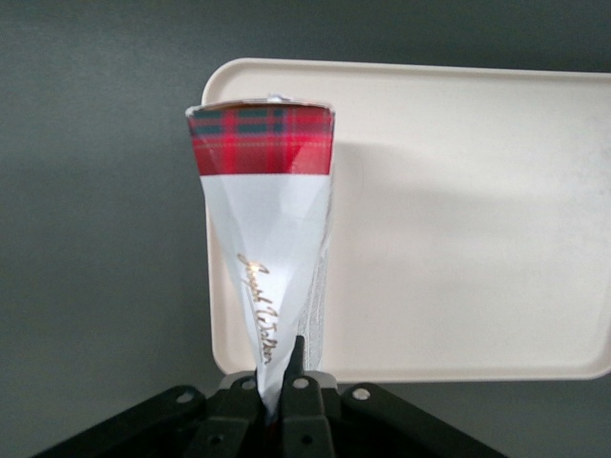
Q1. how far is it pixel (x=349, y=110) to the red cookie box @ (x=263, y=238)
A1. About 199 mm apart.

Q2. Estimate the extra distance from the camera to pixel (x=349, y=110) compared with pixel (x=287, y=234).
A2. Pixel (x=349, y=110) sits 167 mm further back.

Q3. Looking from the camera, how much further away is pixel (x=86, y=160) than the red cookie box @ (x=263, y=238)?
A3. Roughly 169 mm.

Q4. How far into the scene is pixel (x=19, y=323), counting from the camera?
A4. It's roughly 317 mm from the lens.

